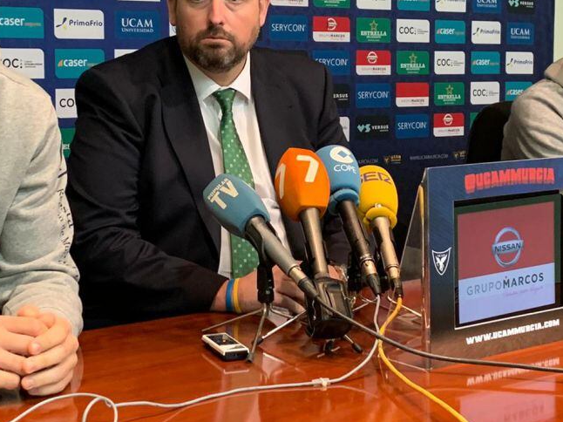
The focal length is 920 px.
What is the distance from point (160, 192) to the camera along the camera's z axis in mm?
2040

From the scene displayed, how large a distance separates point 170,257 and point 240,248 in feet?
0.81

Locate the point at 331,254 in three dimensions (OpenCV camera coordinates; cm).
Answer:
(11, 10, 208)

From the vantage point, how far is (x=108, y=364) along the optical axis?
1.35 meters

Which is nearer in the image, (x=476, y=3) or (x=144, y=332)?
(x=144, y=332)

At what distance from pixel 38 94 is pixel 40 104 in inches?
1.0

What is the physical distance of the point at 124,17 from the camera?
3.14 meters

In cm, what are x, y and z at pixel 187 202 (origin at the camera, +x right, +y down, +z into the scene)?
(-21, -2, 205)

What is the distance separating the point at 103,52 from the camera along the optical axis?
3.13 meters

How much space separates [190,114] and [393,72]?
1875mm

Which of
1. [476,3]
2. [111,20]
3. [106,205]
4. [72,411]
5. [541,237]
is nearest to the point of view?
[72,411]

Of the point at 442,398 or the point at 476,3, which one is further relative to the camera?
the point at 476,3

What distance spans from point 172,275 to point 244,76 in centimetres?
60

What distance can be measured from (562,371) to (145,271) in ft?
2.81

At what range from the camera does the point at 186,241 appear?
2.07m

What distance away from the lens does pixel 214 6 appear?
212cm

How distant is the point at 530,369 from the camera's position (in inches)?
52.1

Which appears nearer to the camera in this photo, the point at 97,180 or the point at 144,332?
the point at 144,332

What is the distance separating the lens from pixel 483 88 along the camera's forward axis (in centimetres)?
411

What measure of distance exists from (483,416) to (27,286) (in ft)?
2.68

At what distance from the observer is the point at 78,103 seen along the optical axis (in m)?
2.12

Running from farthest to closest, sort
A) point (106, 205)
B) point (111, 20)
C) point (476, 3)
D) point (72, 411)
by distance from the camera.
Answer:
point (476, 3)
point (111, 20)
point (106, 205)
point (72, 411)

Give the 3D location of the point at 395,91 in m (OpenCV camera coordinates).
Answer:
(0.47, -0.50, 3.84)
